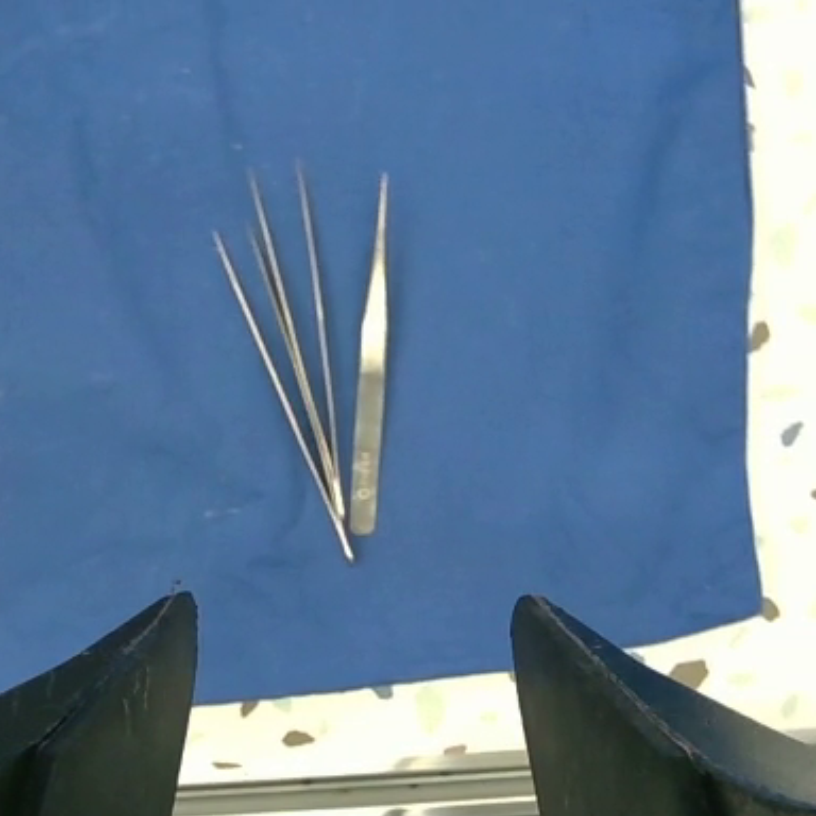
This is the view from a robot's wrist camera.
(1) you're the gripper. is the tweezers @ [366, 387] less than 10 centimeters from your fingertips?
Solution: No.
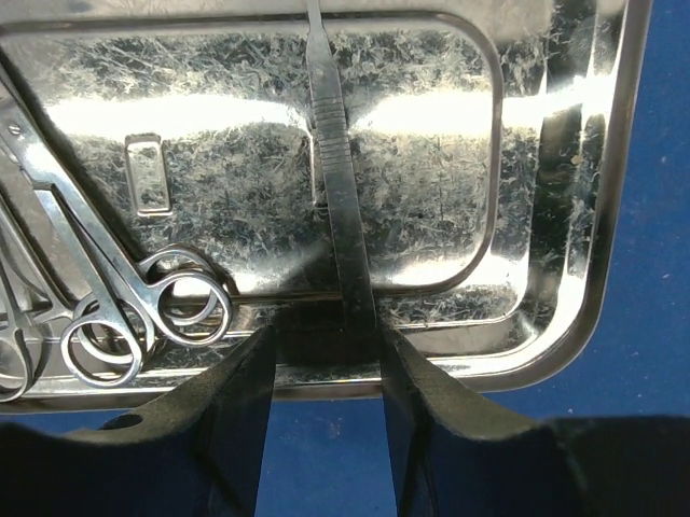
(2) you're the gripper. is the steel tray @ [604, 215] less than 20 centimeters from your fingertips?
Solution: Yes.
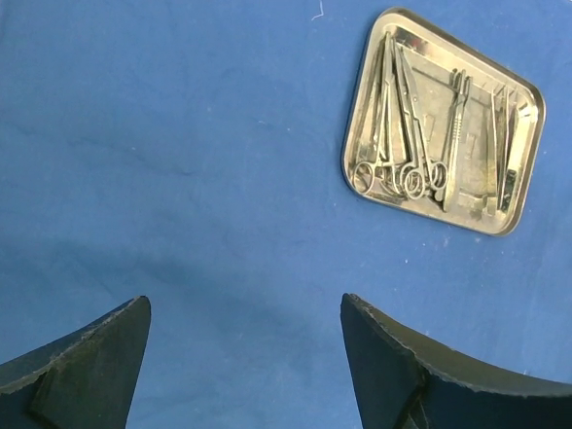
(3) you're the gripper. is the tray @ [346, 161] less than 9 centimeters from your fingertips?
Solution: No.
